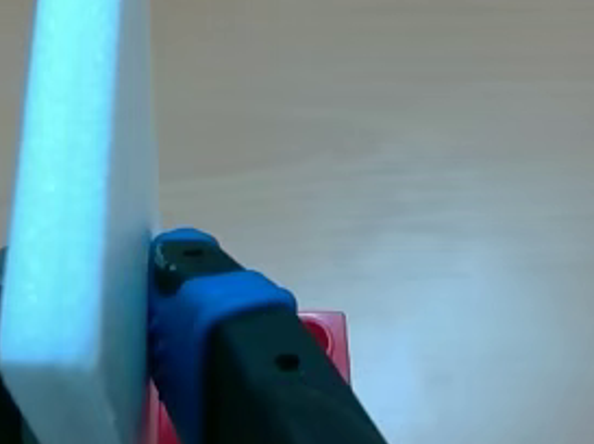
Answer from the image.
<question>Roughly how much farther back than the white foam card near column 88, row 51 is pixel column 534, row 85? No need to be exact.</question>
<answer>9 inches</answer>
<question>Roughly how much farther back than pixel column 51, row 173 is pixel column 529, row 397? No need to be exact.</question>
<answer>7 inches</answer>
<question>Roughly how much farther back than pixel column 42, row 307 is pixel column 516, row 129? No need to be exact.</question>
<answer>9 inches</answer>
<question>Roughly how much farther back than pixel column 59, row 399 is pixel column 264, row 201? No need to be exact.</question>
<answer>8 inches</answer>
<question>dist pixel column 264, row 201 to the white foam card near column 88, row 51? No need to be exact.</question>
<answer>8 inches</answer>
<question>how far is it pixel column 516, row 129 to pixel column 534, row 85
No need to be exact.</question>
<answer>1 inch</answer>
